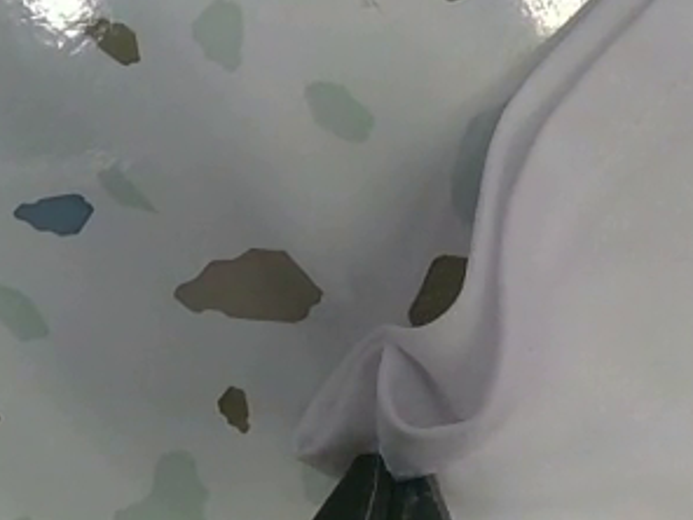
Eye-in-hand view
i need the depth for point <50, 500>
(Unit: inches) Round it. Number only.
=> 6
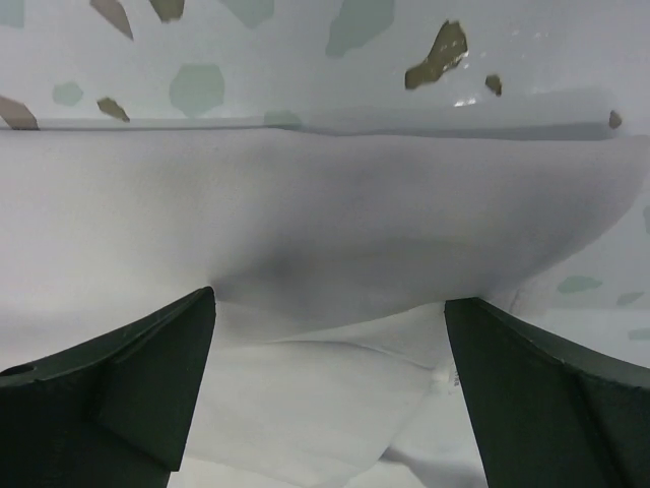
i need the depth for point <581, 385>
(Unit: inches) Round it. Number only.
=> 3
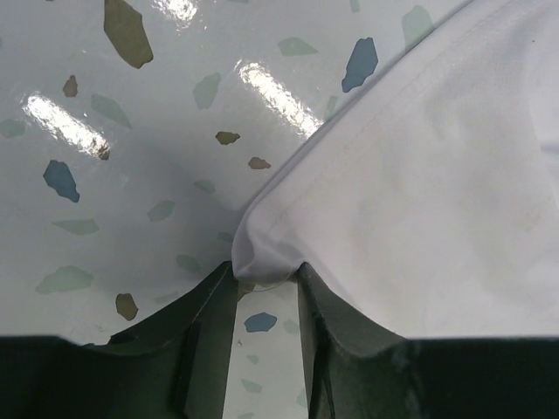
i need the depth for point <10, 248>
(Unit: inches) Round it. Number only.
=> 5
